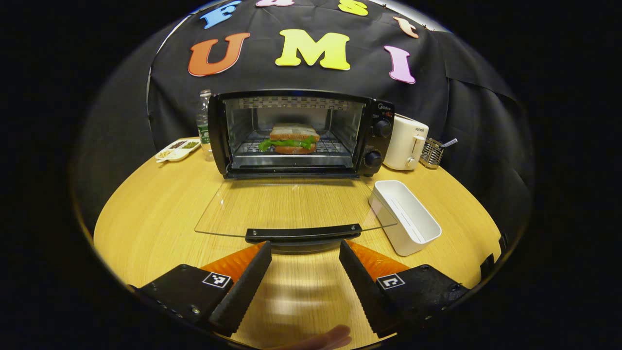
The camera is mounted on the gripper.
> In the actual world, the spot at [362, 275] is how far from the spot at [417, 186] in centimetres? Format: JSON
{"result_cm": 34.1}
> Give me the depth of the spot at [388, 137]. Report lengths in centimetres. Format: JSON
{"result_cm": 26.7}
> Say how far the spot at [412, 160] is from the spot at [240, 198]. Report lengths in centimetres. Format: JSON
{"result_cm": 42.6}
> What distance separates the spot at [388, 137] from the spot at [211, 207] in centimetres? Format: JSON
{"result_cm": 36.3}
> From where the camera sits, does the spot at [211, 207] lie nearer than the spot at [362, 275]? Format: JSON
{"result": false}
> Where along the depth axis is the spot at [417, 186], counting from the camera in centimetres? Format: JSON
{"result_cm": 32.2}
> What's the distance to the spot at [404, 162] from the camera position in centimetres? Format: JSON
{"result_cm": 36.1}
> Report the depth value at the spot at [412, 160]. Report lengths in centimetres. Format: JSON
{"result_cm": 35.0}
